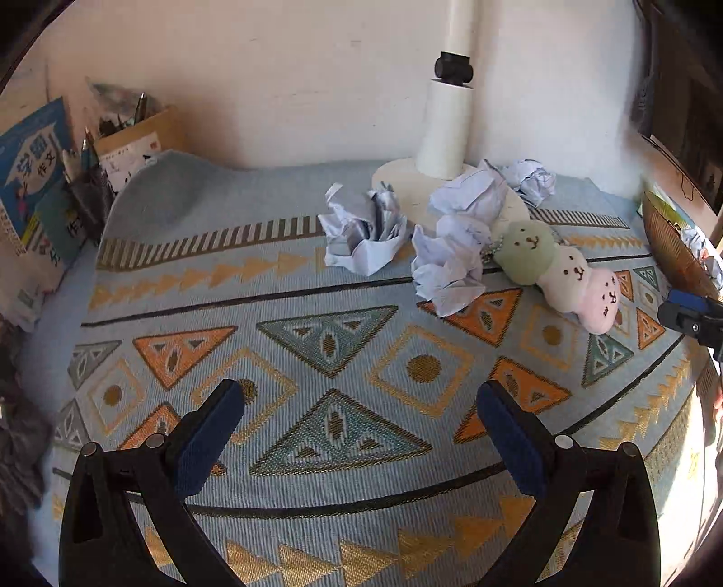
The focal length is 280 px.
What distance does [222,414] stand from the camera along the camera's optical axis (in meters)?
0.08

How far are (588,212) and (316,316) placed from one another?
0.37m

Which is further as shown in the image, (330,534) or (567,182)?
(567,182)

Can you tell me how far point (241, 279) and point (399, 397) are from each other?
0.13 meters

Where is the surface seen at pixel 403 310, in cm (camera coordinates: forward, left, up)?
(16.6, -2.6, -0.7)

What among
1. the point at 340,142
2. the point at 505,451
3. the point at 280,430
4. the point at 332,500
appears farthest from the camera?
the point at 340,142

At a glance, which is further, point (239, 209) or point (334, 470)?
point (239, 209)

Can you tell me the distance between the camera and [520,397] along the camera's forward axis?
128mm

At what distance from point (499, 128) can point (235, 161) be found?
33.6 centimetres

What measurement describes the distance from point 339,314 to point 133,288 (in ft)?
0.59

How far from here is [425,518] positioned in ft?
0.30

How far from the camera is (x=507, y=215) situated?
0.22 m

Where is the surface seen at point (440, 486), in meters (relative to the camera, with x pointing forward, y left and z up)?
(0.102, -0.037, -0.087)

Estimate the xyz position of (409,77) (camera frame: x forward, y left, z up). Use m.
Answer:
(0.228, -0.054, 0.240)

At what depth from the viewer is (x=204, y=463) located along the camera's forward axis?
0.212ft

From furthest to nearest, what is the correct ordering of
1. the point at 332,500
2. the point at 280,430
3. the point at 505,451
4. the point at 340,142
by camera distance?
the point at 340,142 > the point at 280,430 > the point at 332,500 > the point at 505,451

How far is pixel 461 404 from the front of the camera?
12.8 centimetres

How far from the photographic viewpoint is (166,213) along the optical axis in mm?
220

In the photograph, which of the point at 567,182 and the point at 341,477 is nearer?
the point at 341,477

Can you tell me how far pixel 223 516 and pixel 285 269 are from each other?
0.16 meters

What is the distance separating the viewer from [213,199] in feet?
0.83

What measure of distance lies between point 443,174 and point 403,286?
0.15m

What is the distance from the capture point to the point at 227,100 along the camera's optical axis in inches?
8.58
